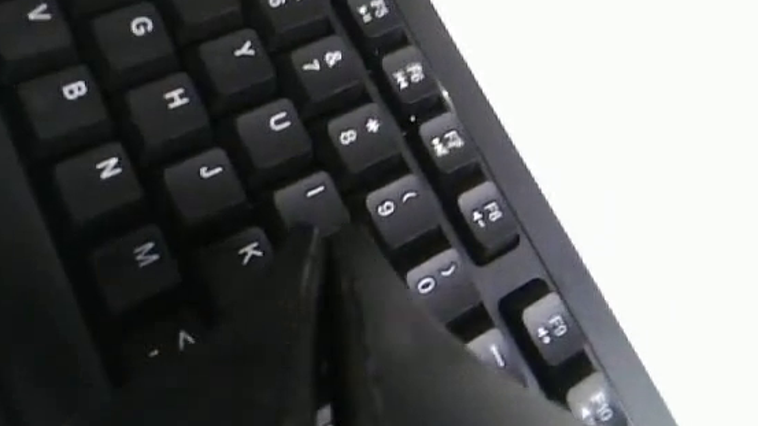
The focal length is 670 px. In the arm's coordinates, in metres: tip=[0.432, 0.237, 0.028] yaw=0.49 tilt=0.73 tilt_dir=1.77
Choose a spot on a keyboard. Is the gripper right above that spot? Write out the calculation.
Keyboard: at (169, 49)
Where the gripper would land: (293, 315)
Offset right in the picture ≈ -0.030 m
Offset up in the picture ≈ 0.058 m
Picture right, in the arm's axes = (cos(yaw), sin(yaw)) = (cos(0.49), sin(0.49)) = (0.882, 0.471)
Picture up, in the arm's axes = (-sin(yaw), cos(yaw)) = (-0.471, 0.882)
Move = offset right · picture right + offset up · picture up = -0.030 · (0.882, 0.471) + 0.058 · (-0.471, 0.882) = (-0.054, 0.037) m
Goal = tip + move = (0.432, 0.237) + (-0.054, 0.037) = (0.378, 0.274) m
Distance to move = √((-0.054)² + 0.037²) = 0.065 m
Lined up (within 0.02 m)? 0.065 ≥ 0.02, so no
